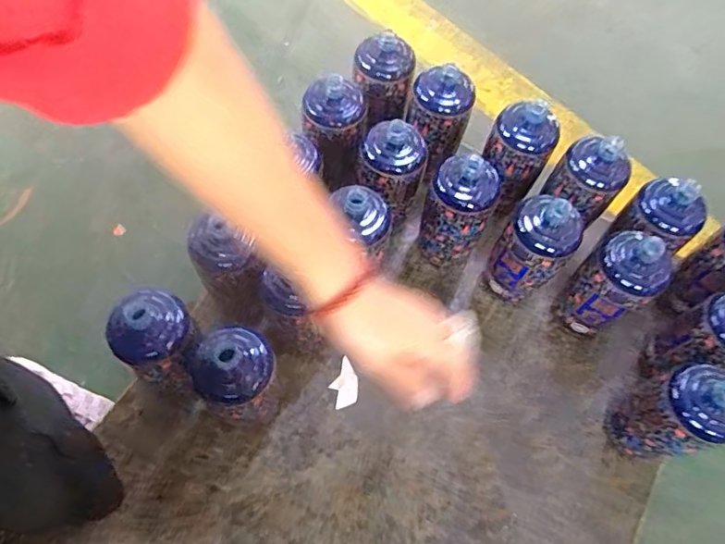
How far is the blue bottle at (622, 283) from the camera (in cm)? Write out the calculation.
Edge pixels: (564, 325), (663, 240)
Actual size ≈ 16.0 cm
Size in pixels = sqrt((663 - 564)^2 + (325 - 240)^2) = 130 px
Focal length ≈ 550 px
Distance from the camera = focal length * actual size / size in pixels = 550 * 16.0 / 130 = 67.7 cm
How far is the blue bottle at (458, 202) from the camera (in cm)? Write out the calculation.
Edge pixels: (476, 154), (437, 266)
Actual size ≈ 15.1 cm
Size in pixels = sqrt((476 - 437)^2 + (266 - 154)^2) = 119 px
Distance from the camera = focal length * actual size / size in pixels = 550 * 15.1 / 119 = 69.8 cm
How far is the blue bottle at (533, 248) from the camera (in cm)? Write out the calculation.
Edge pixels: (564, 199), (502, 299)
Actual size ≈ 14.6 cm
Size in pixels = sqrt((564 - 502)^2 + (299 - 199)^2) = 118 px
Distance from the camera = focal length * actual size / size in pixels = 550 * 14.6 / 118 = 68.1 cm
